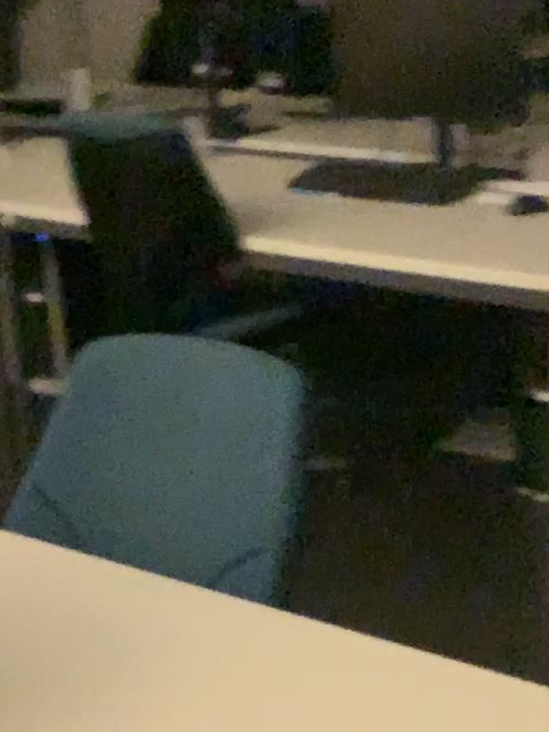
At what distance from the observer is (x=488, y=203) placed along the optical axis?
357cm

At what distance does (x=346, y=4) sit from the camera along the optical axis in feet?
12.7

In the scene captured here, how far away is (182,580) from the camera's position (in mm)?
1802

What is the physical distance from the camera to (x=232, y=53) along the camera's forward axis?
4483mm

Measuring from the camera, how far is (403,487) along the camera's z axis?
150 inches

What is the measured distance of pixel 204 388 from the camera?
1.80 metres

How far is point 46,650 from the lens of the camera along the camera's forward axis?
1.54 m

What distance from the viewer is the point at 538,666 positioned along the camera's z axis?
288cm

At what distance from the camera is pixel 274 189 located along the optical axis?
3.76 meters

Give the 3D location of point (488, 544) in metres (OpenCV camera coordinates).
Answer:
(0.49, 0.41, 3.45)
